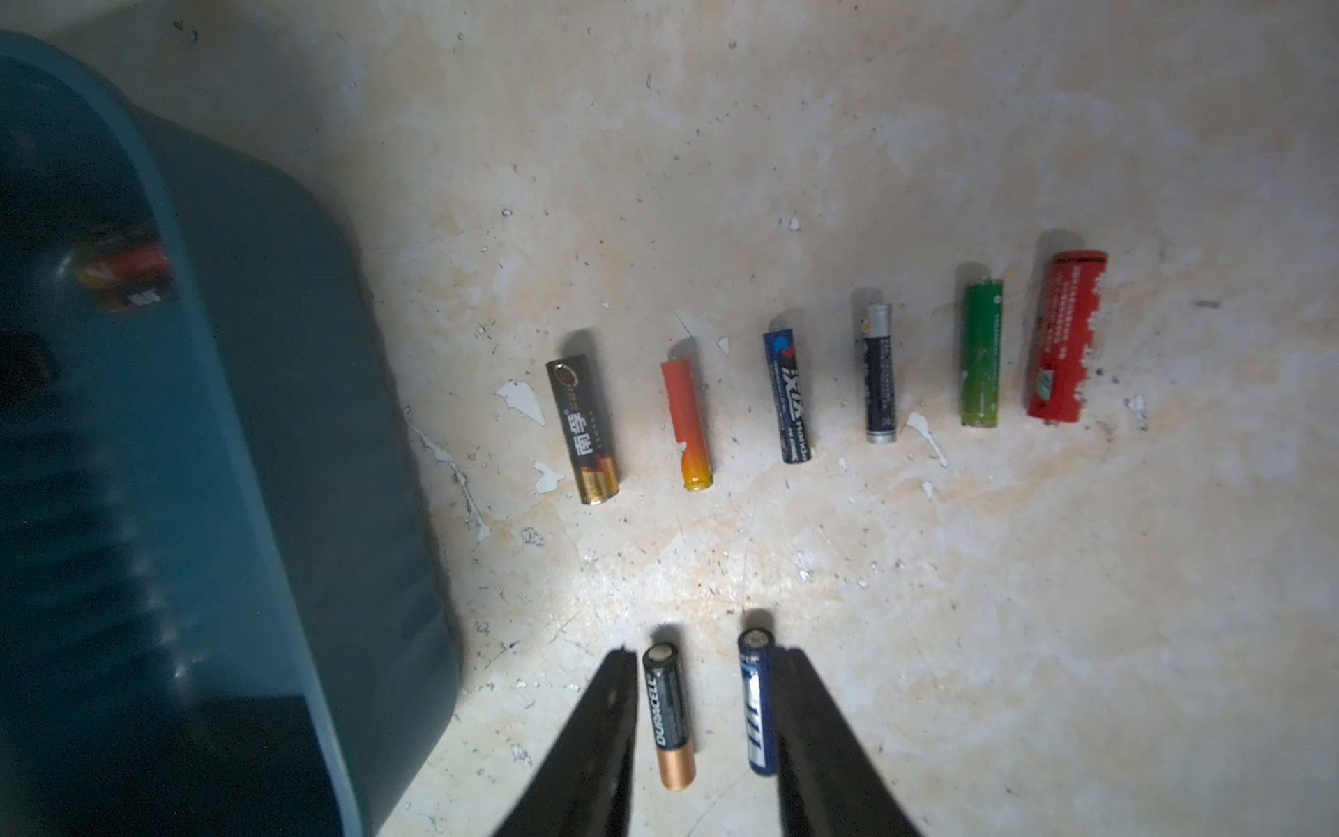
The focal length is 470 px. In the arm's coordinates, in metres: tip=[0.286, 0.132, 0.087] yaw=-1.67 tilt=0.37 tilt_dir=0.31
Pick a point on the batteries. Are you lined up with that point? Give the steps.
Batteries: at (790, 395)
Going straight down, the gripper lands at: (729, 531)
Error right in the image ~ 0.019 m
Error up in the image ~ 0.048 m
Image right, in the arm's axes = (cos(yaw), sin(yaw)) = (cos(-1.67), sin(-1.67)) = (-0.099, -0.995)
Image up, in the arm's axes = (-sin(yaw), cos(yaw)) = (0.995, -0.099)
Move = error right * image right + error up * image up = 0.019 * (-0.099, -0.995) + 0.048 * (0.995, -0.099) = (0.046, -0.024) m
Goal = tip + move = (0.286, 0.132) + (0.046, -0.024) = (0.332, 0.108) m
Length of the move = sqrt(0.046**2 + (-0.024)**2) = 0.052 m
Lined up (within 0.02 m)? 0.052 >= 0.02, so no
